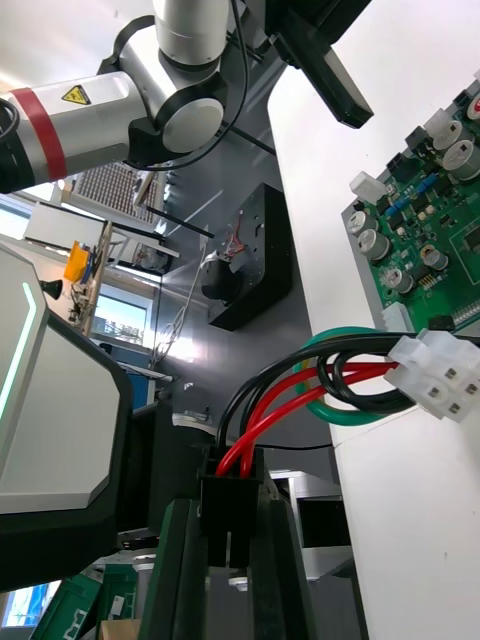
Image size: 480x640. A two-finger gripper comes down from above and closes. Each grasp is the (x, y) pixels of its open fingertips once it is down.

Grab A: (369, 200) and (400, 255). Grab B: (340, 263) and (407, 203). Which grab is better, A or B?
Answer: B

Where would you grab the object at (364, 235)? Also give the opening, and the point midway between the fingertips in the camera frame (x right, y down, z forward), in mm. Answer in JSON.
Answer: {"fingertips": [[354, 256], [392, 215]], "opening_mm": 39, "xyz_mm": [99, -60, 280]}

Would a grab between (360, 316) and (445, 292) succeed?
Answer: No

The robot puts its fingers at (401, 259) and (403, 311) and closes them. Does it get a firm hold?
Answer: Yes

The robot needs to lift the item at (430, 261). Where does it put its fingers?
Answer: [[401, 260], [438, 289]]

